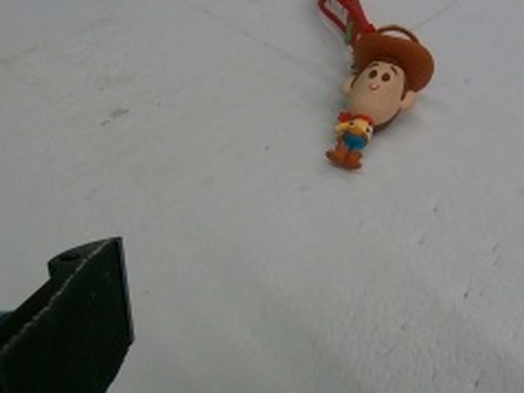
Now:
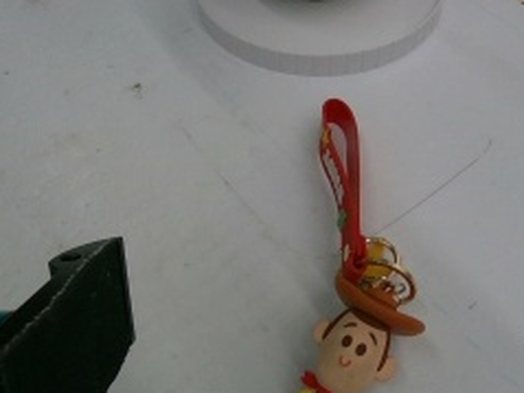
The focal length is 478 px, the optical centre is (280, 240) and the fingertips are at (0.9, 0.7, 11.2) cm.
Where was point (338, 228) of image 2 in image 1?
[346, 44]
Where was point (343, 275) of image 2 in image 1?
[359, 39]
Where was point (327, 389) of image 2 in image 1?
[362, 114]
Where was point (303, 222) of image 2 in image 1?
[316, 49]
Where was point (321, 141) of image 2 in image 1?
out of view
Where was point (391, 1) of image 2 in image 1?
out of view
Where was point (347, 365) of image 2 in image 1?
[376, 89]
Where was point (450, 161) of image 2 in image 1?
[428, 8]
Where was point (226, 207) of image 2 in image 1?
[248, 46]
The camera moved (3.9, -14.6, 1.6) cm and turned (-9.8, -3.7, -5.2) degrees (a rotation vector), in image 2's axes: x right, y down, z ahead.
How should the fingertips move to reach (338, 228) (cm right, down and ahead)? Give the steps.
Same point in image 1: (346, 44)
Lens distortion: small
Corrected for the turn = (346, 44) rotated by (9.8, 3.7, 5.2) degrees = (409, -54)
Parallax in y = -54 - 228 = -282 px
Pixels from centre = -54 - 240 = -294 px
Depth = (focal length * move down - pixels from centre * move ahead) / parallax = (478 * (-14.6) - (-294) * 1.6) / (-282) = (-6978.8 - (-470.4)) / (-282) = -6508.4 / (-282) = 23.1 cm
Right of the camera = (x - centre x) * depth / focal length = (338 - 280) * 23.1 / 478 = 2.8 cm
Down from the camera = (y - centre y) * depth / focal length = (228 - 240) * 23.1 / 478 = -0.6 cm
Offset = (right, down, depth) - fingertips = (2.8, -0.6, 23.1) - (0.9, 0.7, 11.2) = (1.9, -1.3, 11.9) cm
Would the fingertips close on that exact spot? no
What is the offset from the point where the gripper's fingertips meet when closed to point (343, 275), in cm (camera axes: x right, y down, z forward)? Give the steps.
Same point in image 1: (359, 39)
Lens distortion: small
Corrected for the turn = (359, 39) rotated by (9.8, 3.7, 5.2) degrees = (424, -59)
Parallax in y = -59 - 275 = -334 px
Pixels from centre = -59 - 240 = -299 px
Depth = (focal length * move down - pixels from centre * move ahead) / parallax = (478 * (-14.6) - (-299) * 1.6) / (-334) = (-6978.8 - (-478.4)) / (-334) = -6500.4 / (-334) = 19.5 cm
Right of the camera = (x - centre x) * depth / focal length = (343 - 280) * 19.5 / 478 = 2.6 cm
Down from the camera = (y - centre y) * depth / focal length = (275 - 240) * 19.5 / 478 = 1.4 cm
Offset = (right, down, depth) - fingertips = (2.6, 1.4, 19.5) - (0.9, 0.7, 11.2) = (1.7, 0.7, 8.3) cm
Would the fingertips close on that exact spot? no
